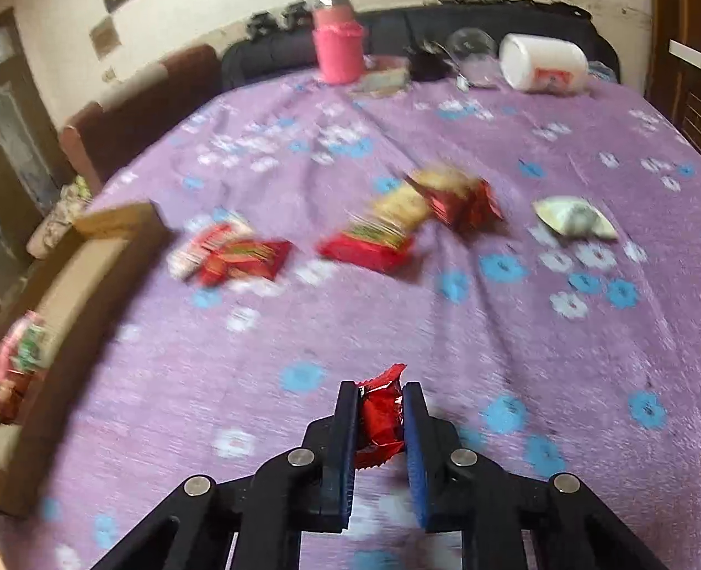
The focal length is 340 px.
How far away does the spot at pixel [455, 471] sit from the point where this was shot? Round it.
7 centimeters from the camera.

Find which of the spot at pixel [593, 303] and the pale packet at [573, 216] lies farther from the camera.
Probably the pale packet at [573, 216].

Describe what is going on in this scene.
A black gripper is holding a small red wrapped item above a table covered with a purple flowered cloth. Several other small wrapped items lie on the cloth, and an open box with more of them is at the left. Some containers stand at the far end of the table, with dark seating behind it.

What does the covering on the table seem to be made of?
Fabric

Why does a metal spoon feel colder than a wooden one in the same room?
Metal conducts heat away from your hand faster than wood does.

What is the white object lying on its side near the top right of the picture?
It looks like a white mug or cup with a red design on it.

